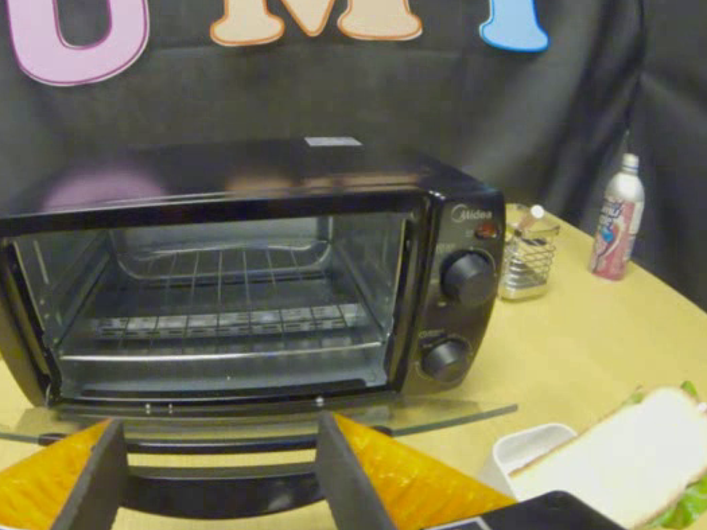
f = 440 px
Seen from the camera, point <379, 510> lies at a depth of 90 millimetres.
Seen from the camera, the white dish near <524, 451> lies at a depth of 268 millimetres.
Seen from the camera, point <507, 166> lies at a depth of 835 millimetres.
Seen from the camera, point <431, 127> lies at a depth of 761 millimetres.
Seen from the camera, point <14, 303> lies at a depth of 218 millimetres.
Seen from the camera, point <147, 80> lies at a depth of 609 millimetres.
